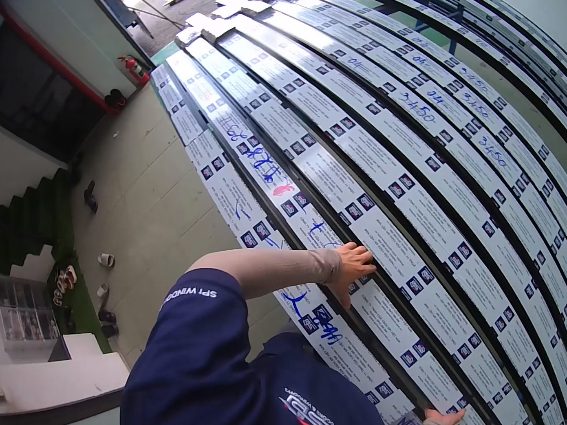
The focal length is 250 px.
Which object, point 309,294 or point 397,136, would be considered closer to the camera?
point 309,294

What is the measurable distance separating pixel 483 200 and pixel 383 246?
345 millimetres

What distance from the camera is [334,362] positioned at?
488 millimetres

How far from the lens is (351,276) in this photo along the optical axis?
0.52 meters

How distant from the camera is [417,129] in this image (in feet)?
2.12

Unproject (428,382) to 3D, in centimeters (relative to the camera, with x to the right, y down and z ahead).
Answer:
(36.3, 44.0, 45.3)

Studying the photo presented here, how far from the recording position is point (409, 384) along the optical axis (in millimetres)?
458

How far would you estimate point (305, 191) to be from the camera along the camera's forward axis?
0.67 m

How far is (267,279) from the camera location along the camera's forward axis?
14.79 inches

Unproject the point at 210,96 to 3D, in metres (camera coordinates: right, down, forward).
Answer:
(-0.292, -0.450, 0.874)

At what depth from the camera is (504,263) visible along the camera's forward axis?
485mm

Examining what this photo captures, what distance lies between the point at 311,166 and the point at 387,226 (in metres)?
0.26

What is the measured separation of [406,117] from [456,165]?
0.22m

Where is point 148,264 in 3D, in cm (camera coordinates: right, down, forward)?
(-114.1, 41.8, 185.2)

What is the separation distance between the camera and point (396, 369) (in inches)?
18.74

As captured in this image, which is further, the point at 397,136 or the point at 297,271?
the point at 397,136

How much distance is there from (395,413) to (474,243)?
0.49 m

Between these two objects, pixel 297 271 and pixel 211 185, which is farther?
pixel 211 185

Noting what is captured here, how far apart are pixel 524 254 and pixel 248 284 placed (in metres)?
0.76

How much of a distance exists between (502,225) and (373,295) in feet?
1.46

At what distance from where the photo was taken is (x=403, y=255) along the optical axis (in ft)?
1.86
